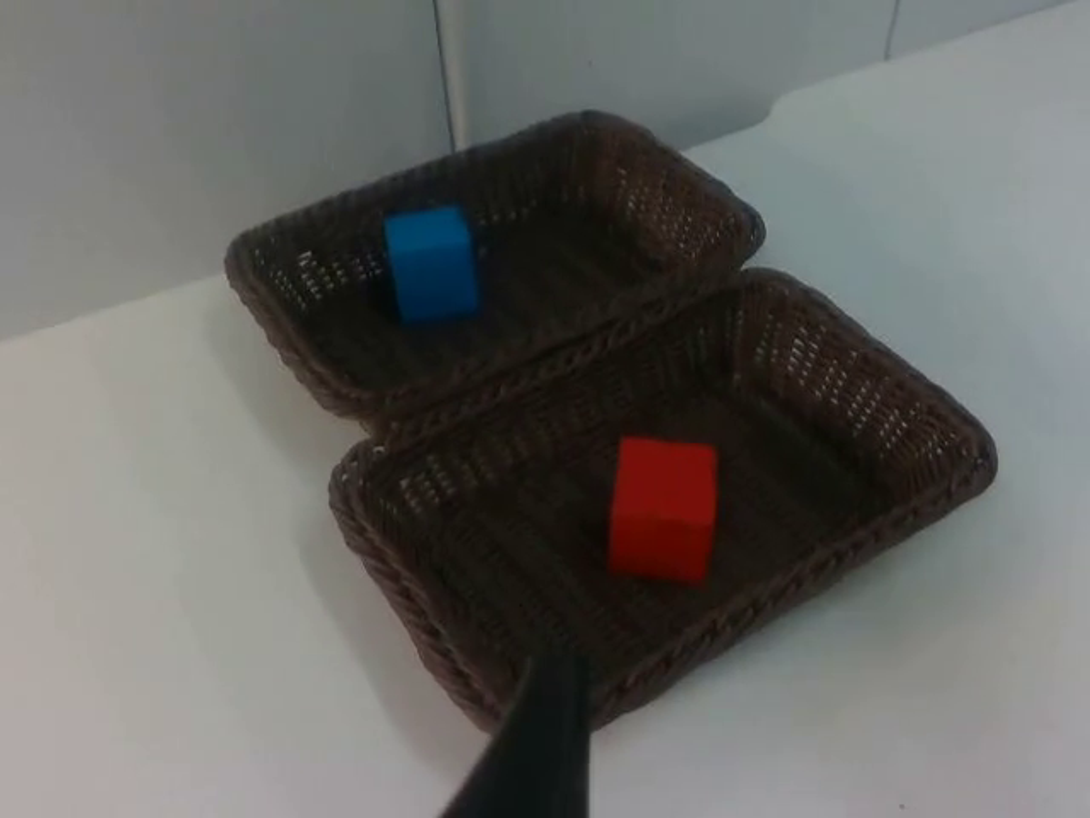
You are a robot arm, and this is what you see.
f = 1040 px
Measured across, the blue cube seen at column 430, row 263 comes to 0.051 m.
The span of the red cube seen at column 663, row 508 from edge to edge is 0.049 m.
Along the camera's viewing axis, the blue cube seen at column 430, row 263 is 0.630 m out.
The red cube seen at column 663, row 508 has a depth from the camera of 0.491 m.
